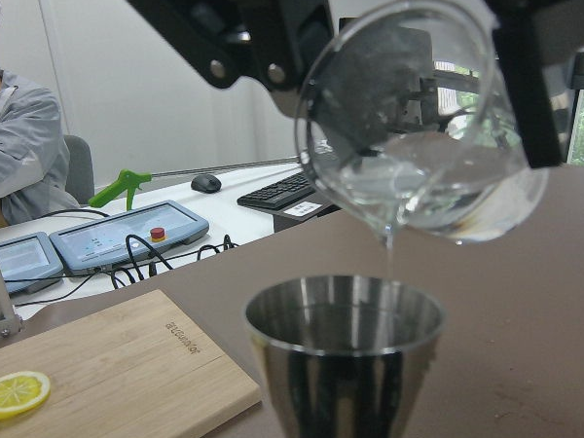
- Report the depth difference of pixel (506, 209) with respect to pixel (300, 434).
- 0.027m
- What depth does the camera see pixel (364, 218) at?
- 0.132m
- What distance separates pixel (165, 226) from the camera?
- 1.045m
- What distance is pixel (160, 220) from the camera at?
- 1.079m
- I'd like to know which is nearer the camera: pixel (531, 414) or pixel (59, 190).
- Pixel (531, 414)
